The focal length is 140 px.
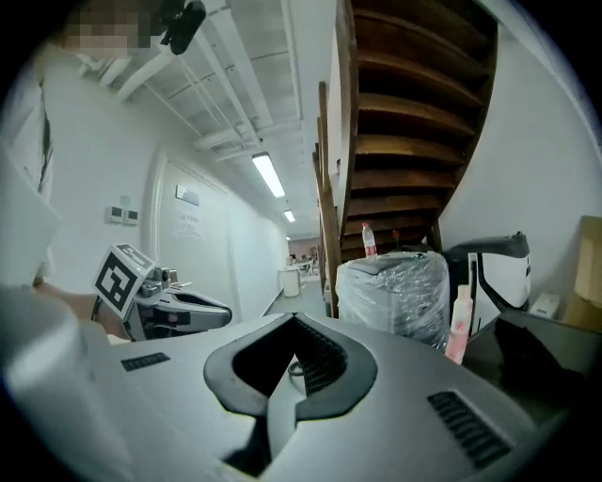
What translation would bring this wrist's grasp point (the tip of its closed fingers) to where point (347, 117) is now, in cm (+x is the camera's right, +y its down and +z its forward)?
(29.2, -77.3, 53.7)

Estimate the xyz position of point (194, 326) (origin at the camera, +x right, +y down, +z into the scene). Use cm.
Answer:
(-13.5, 11.0, 14.4)

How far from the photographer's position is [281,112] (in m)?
1.133

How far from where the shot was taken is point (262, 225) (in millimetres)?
3057

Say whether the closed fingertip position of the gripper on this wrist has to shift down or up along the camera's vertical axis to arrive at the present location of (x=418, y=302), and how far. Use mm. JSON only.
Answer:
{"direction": "down", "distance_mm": 221}

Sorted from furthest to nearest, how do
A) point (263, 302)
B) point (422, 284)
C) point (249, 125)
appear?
point (263, 302) > point (249, 125) > point (422, 284)

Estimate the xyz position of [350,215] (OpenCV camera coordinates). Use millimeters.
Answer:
(470, -238, 1227)

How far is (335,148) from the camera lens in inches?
43.69

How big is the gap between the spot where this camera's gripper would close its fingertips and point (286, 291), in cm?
386.6

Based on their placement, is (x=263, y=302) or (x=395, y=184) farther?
(x=263, y=302)

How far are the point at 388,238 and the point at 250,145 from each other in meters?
1.895

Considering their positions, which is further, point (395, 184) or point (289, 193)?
point (289, 193)

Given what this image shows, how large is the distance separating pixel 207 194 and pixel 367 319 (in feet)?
5.785

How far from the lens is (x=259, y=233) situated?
2.774 m

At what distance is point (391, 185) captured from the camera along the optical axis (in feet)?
3.223

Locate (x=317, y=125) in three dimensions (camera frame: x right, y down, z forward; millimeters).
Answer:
(183, -1109, 1133)

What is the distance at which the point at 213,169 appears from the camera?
1434 mm

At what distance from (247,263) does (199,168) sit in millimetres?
1478

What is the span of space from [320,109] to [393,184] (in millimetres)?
845

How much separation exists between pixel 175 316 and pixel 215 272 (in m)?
1.475

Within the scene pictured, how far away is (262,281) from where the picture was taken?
8.862 feet

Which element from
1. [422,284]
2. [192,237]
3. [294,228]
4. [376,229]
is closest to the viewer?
[422,284]

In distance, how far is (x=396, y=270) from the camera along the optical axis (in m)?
0.547

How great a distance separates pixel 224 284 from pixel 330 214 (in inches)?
56.73

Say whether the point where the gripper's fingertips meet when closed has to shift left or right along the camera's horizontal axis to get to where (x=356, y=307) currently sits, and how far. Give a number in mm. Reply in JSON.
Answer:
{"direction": "right", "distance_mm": 329}

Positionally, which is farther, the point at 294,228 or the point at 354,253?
the point at 294,228

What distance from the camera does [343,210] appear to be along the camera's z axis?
3.831 feet
